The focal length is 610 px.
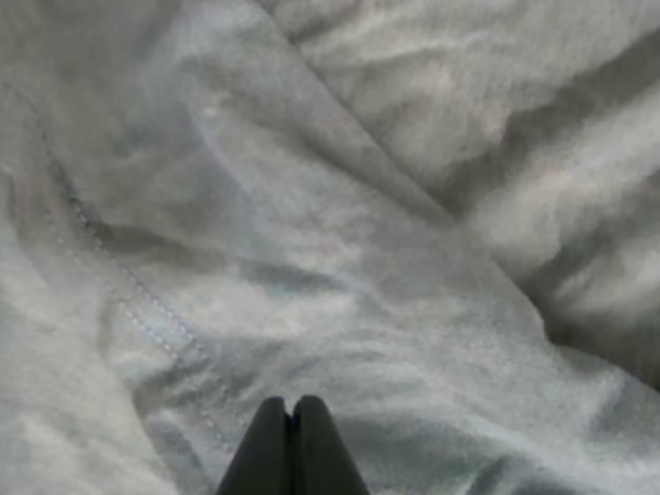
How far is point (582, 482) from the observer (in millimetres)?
163

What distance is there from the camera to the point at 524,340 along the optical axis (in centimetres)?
14.7

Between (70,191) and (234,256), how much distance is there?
40mm

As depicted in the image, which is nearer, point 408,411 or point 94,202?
point 94,202

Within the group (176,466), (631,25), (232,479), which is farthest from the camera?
(176,466)

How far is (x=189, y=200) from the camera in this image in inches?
5.35

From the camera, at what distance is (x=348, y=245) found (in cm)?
13.9

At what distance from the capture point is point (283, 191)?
135 mm

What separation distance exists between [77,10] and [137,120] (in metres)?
0.026

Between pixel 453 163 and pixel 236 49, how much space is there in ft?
0.182

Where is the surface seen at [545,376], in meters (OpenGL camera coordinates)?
(0.051, -0.031, -0.150)

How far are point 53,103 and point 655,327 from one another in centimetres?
15.3

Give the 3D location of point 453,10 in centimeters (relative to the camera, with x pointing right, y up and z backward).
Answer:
(2.6, 5.1, -13.0)

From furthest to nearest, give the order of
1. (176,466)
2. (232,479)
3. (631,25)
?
(176,466), (631,25), (232,479)

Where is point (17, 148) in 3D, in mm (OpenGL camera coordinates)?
(-69, 22, -129)

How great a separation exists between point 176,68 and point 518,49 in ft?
0.247

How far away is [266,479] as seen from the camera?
0.226 ft

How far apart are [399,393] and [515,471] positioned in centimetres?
3.8

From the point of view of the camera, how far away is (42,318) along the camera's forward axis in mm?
142

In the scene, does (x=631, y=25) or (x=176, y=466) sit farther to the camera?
(x=176, y=466)

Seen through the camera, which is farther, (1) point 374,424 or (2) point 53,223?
(1) point 374,424

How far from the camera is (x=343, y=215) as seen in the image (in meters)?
0.138

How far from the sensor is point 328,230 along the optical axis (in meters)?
0.138
